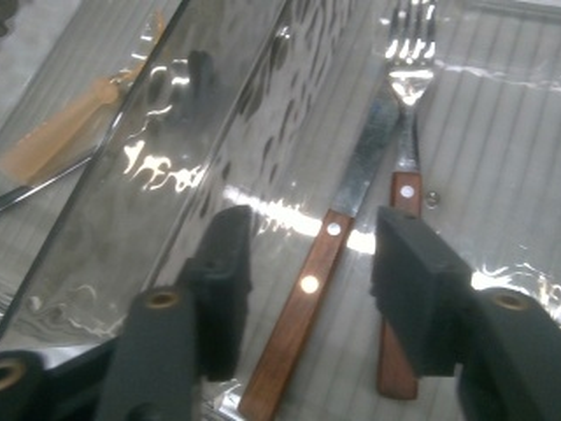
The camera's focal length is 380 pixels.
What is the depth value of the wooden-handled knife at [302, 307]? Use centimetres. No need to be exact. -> Roughly 17 centimeters
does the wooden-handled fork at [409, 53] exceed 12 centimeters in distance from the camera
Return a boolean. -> True
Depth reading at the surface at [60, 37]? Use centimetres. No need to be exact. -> Roughly 26 centimeters
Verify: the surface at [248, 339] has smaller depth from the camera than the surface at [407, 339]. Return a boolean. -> False
